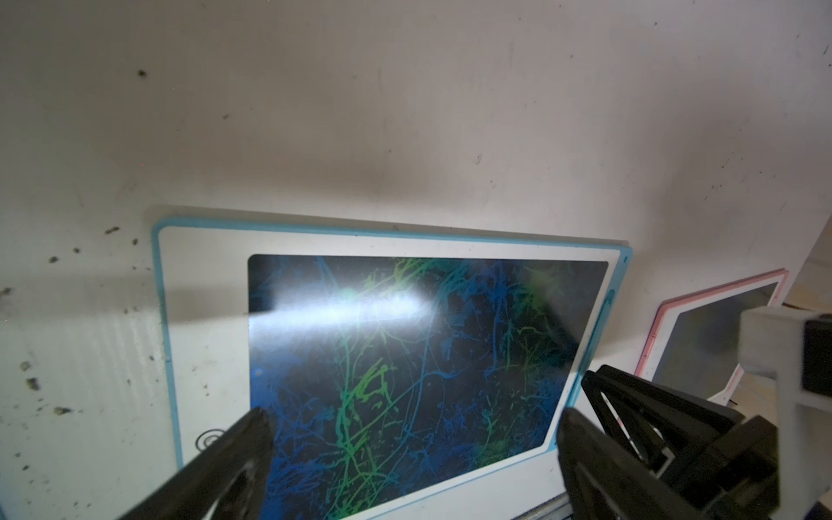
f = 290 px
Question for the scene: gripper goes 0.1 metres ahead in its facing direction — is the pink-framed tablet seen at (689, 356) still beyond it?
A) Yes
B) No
A)

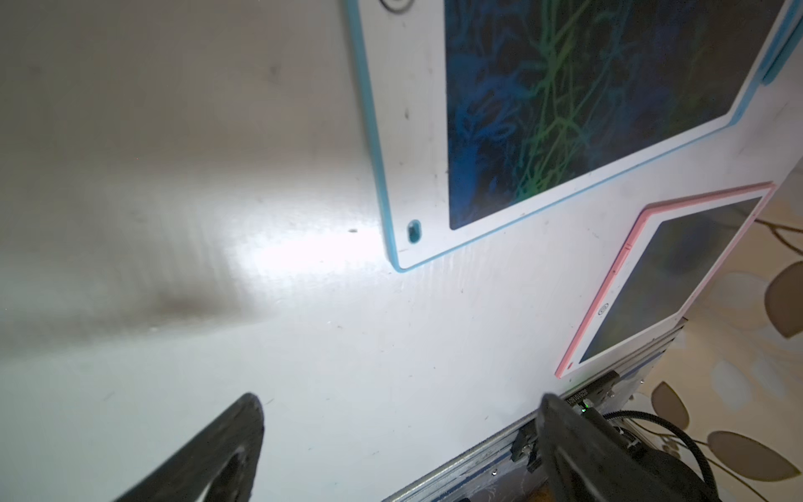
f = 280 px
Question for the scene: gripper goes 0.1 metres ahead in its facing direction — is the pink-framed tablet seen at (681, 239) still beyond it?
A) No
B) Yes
B)

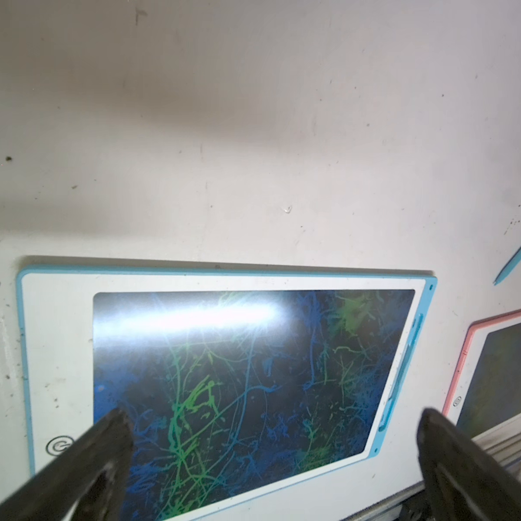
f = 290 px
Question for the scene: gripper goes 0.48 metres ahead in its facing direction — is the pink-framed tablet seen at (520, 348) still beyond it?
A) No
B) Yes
A)

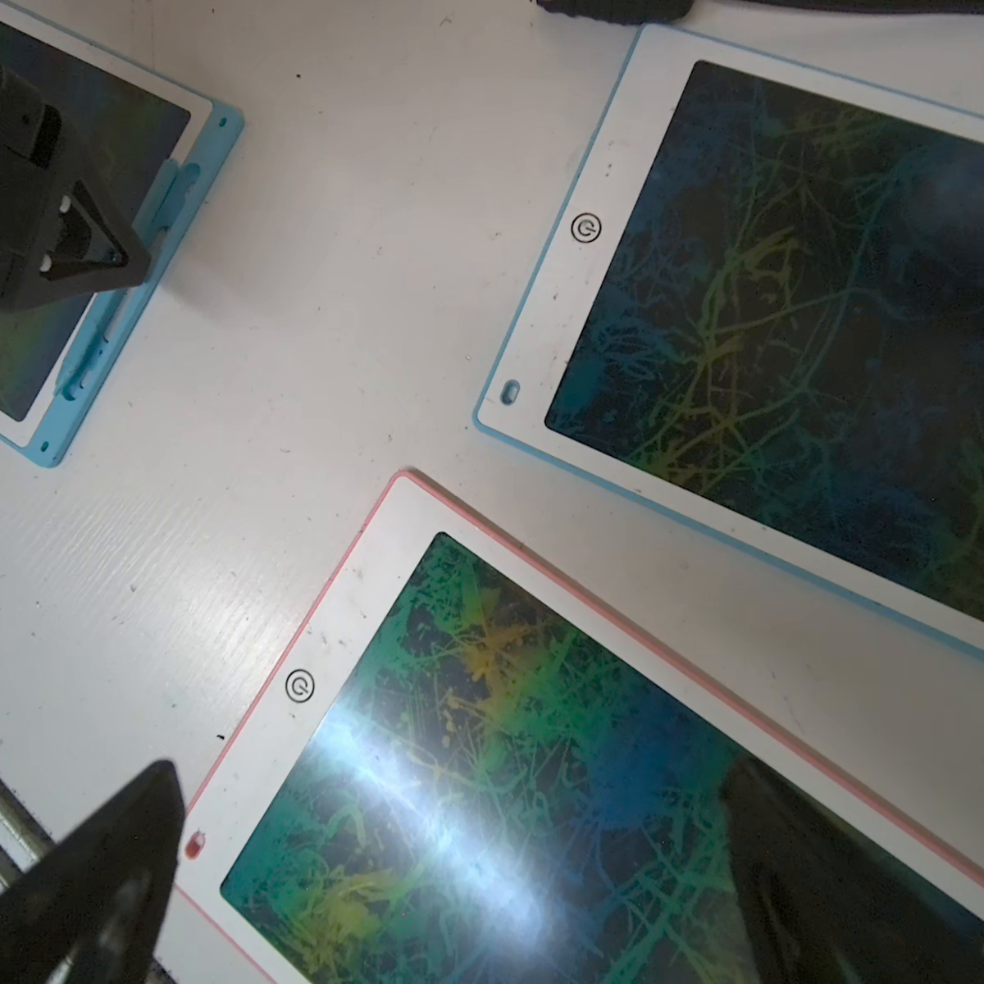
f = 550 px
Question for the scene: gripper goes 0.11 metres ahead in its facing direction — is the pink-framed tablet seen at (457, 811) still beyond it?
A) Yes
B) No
B)

